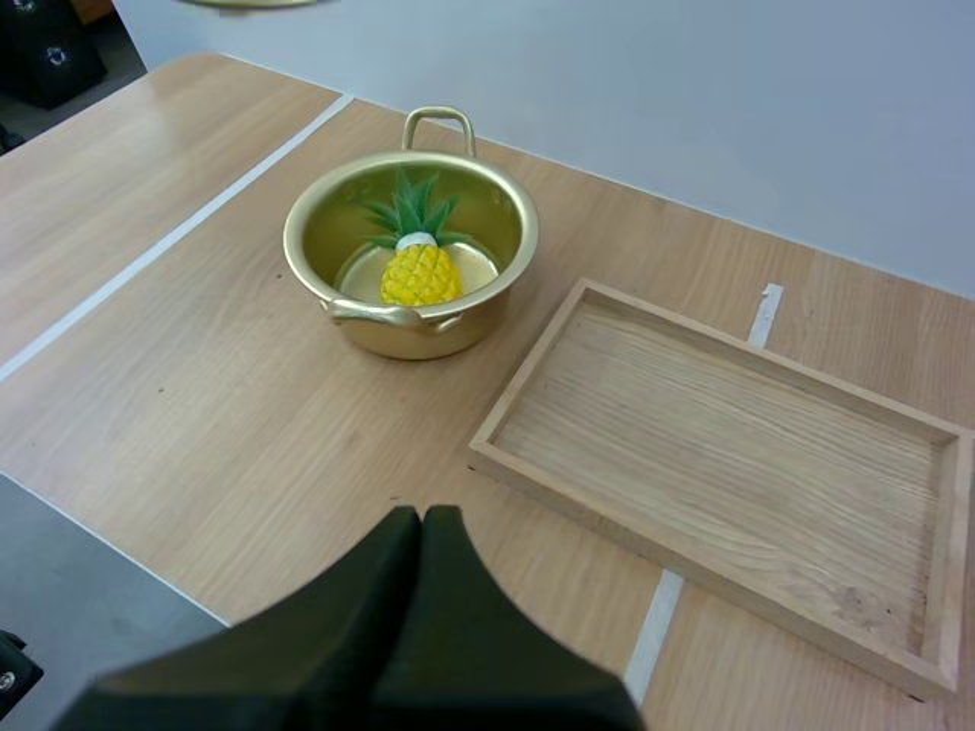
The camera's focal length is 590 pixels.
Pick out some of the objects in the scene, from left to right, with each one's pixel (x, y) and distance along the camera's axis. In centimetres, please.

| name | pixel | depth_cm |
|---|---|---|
| gold metal pot | [325, 227] | 41.5 |
| yellow toy pineapple | [421, 273] | 39.2 |
| wooden tray | [826, 509] | 33.7 |

